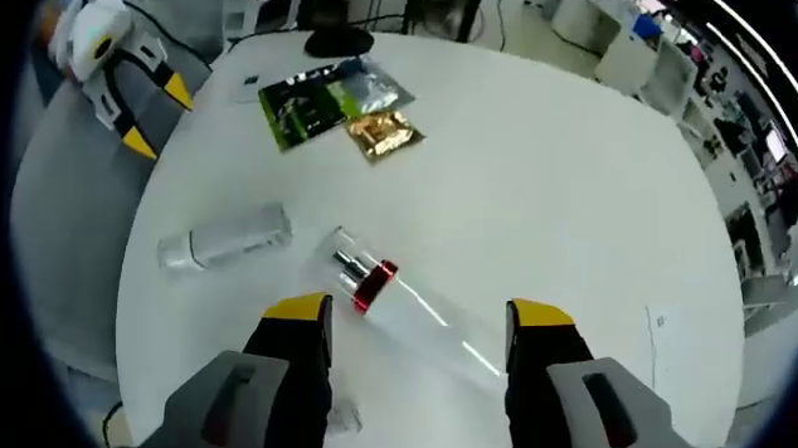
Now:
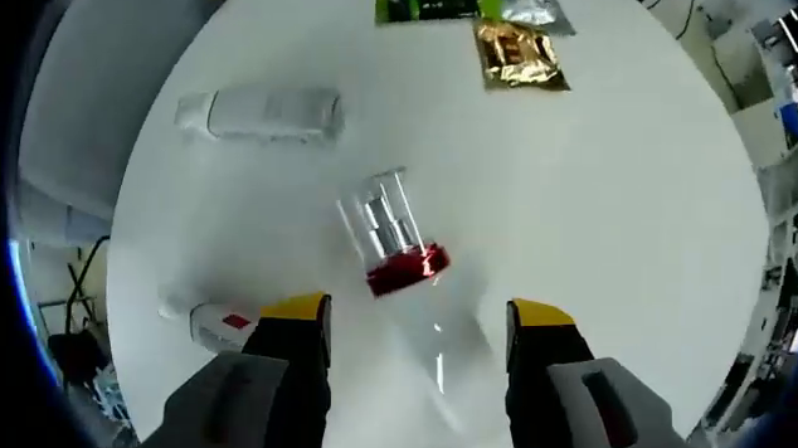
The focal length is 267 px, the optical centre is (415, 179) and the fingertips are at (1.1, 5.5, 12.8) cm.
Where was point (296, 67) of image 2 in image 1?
[238, 198]
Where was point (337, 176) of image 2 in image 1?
[302, 259]
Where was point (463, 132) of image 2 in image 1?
[369, 198]
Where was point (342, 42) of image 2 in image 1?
[264, 171]
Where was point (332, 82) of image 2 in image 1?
[269, 200]
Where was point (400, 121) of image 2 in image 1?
[326, 208]
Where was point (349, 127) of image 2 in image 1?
[295, 226]
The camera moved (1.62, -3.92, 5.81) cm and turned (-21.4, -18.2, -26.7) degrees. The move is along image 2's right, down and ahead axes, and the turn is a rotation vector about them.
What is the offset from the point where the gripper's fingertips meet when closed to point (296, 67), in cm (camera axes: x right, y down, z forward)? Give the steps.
Same point in image 1: (238, 198)
Lens distortion: too large to triangulate
Estimated depth ≈ 15.3 cm
Right of the camera ≈ -7.9 cm
Down from the camera ≈ -7.4 cm
Offset = (right, down, depth) - fingertips = (-7.9, -7.4, 15.3) - (1.1, 5.5, 12.8) = (-9.0, -12.9, 2.5) cm
Would closing now pinch that exact spot? no
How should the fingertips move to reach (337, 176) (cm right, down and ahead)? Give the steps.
Same point in image 1: (302, 259)
Lens distortion: too large to triangulate
Estimated depth ≈ 14.4 cm
Right of the camera = (x - centre x) * depth / focal length = (337 - 415) * 14.4 / 267 = -4.2 cm
Down from the camera = (y - centre y) * depth / focal length = (176 - 179) * 14.4 / 267 = -0.2 cm
Offset = (right, down, depth) - fingertips = (-4.2, -0.2, 14.4) - (1.1, 5.5, 12.8) = (-5.3, -5.7, 1.6) cm
Would closing now pinch that exact spot? no
